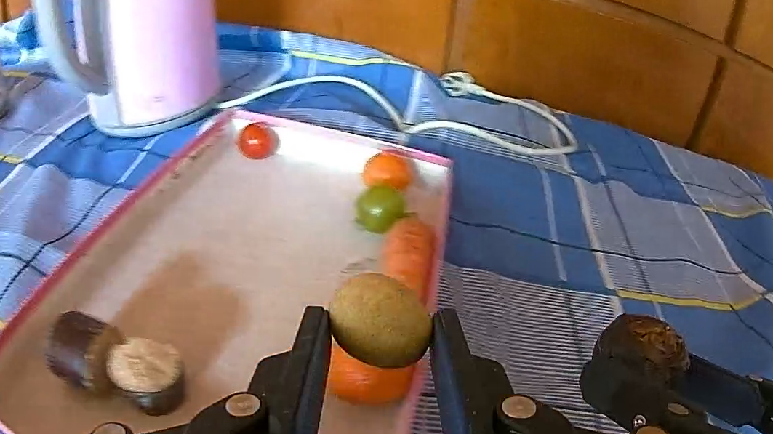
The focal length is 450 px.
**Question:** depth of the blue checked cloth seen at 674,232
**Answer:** 36.1 cm

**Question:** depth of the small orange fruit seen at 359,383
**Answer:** 17.6 cm

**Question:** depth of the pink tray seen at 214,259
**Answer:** 25.7 cm

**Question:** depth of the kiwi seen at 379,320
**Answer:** 11.0 cm

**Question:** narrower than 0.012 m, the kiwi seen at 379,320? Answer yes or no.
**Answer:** no

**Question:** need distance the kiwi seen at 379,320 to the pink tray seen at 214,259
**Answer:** 17.7 cm

